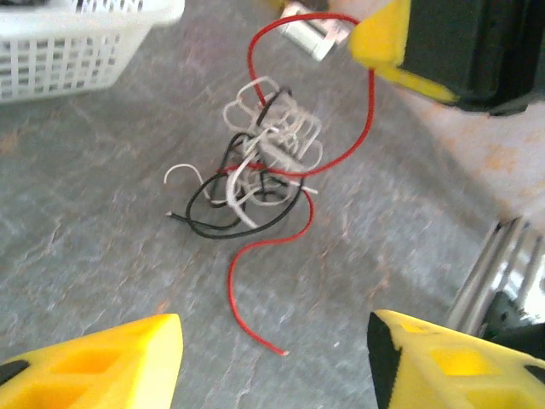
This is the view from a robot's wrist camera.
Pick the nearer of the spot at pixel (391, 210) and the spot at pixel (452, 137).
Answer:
the spot at pixel (391, 210)
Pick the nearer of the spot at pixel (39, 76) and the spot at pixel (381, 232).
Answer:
the spot at pixel (39, 76)
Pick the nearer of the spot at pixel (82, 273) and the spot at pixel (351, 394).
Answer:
the spot at pixel (82, 273)
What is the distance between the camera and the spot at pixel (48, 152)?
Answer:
0.258 m
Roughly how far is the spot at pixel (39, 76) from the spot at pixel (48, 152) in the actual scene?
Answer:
0.056 m
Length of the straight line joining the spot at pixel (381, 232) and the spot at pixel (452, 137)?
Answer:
0.336 m
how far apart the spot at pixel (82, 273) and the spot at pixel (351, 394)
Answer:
0.230 m
